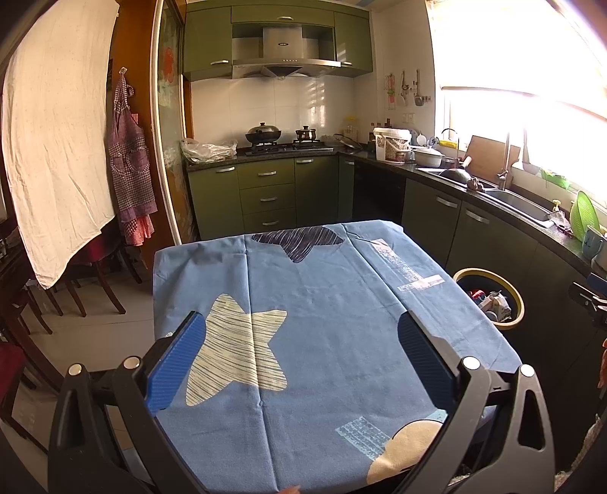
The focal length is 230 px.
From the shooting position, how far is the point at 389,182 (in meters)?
1.313

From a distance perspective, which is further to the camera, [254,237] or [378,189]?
[378,189]

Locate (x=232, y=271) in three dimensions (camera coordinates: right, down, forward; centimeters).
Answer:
(-15.1, 4.8, 50.0)

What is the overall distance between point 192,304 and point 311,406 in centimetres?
28.9

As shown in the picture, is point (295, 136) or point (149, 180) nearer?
point (149, 180)

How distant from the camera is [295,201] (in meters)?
2.009

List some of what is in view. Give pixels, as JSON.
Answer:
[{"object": "hanging white sheet", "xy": [57, 152]}]

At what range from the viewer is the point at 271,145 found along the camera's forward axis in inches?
77.13

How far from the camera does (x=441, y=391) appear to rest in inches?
2.45

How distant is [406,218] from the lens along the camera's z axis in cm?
122.9

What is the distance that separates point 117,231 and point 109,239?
0.081 metres

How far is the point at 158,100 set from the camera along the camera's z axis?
97.9 cm

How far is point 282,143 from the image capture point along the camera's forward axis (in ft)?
7.290

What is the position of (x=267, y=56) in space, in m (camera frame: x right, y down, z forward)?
(-0.297, -1.677, 1.508)

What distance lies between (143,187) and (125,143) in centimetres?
28.9

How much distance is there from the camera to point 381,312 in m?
0.378

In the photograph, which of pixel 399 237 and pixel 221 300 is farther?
pixel 399 237

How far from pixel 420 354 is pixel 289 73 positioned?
2340 mm
